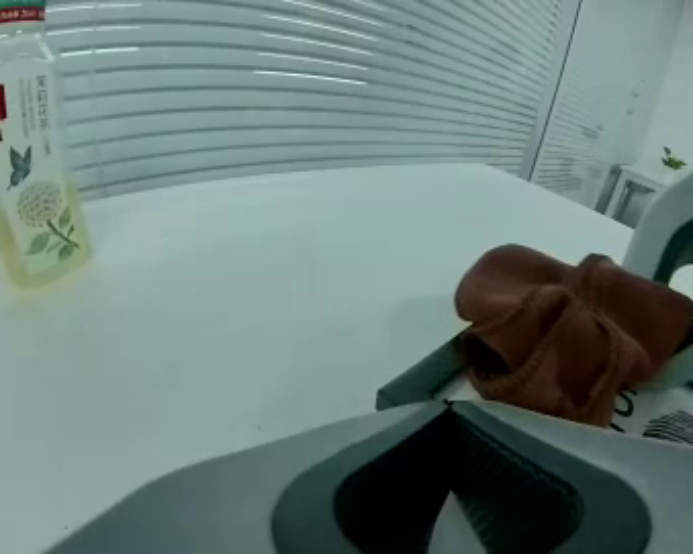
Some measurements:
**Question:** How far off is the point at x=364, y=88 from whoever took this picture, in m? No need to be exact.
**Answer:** Its depth is about 0.40 m.

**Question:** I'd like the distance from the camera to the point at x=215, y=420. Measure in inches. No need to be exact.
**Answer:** That's 5 in.

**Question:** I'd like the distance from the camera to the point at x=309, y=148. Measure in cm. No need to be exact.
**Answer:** Roughly 41 cm from the viewpoint.

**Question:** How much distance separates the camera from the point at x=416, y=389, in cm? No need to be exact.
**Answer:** Looks like 13 cm.

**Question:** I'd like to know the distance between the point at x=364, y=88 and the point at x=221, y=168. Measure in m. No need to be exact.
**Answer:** Around 0.22 m.

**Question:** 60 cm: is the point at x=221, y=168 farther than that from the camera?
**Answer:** No.

